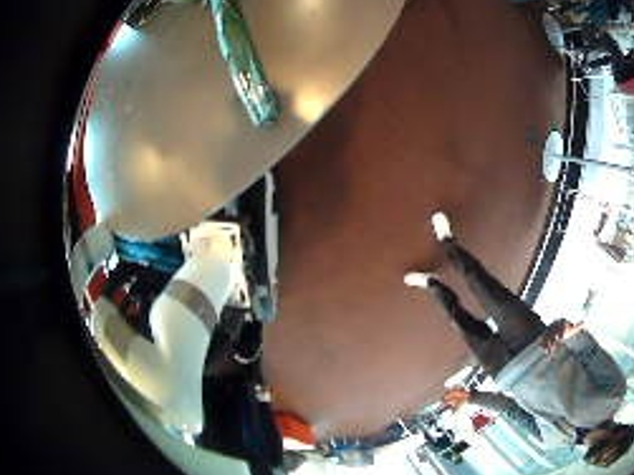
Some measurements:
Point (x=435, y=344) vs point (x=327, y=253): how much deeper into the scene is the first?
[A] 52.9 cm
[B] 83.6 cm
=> [A] 52.9 cm
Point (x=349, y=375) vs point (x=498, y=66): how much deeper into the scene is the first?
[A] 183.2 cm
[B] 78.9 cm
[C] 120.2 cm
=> [C] 120.2 cm
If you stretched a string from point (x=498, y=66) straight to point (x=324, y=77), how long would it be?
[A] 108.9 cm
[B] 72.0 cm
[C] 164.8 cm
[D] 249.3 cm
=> [C] 164.8 cm
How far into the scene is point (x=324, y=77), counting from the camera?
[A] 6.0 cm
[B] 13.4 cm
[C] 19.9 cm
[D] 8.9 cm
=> [C] 19.9 cm
